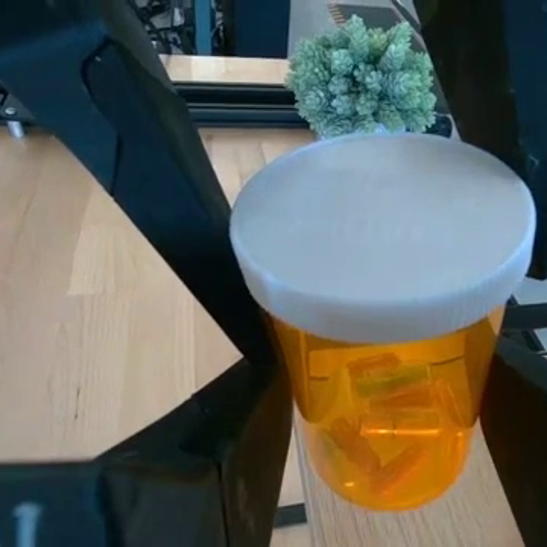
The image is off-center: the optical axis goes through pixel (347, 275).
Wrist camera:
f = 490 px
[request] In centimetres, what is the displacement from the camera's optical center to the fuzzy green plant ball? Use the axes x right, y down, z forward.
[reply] 1.1, -17.8, 45.8
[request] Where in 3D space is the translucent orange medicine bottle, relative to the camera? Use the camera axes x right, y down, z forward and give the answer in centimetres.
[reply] 0.6, -0.8, 8.0
